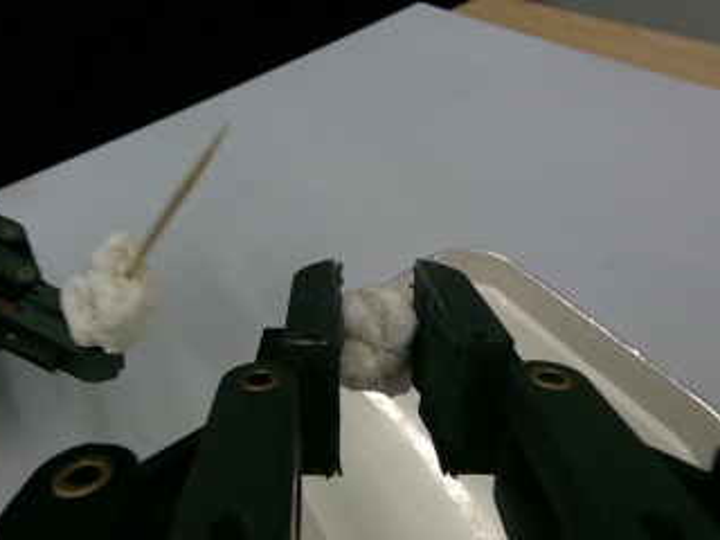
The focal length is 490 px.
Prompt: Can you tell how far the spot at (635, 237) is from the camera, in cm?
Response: 26 cm.

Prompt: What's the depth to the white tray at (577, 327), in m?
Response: 0.21 m.

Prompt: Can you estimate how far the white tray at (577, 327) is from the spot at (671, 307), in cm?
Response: 5 cm.

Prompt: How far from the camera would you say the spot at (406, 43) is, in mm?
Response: 483 mm.

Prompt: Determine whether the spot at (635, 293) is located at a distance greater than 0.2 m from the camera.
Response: Yes.

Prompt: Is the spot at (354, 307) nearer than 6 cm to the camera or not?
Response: No.

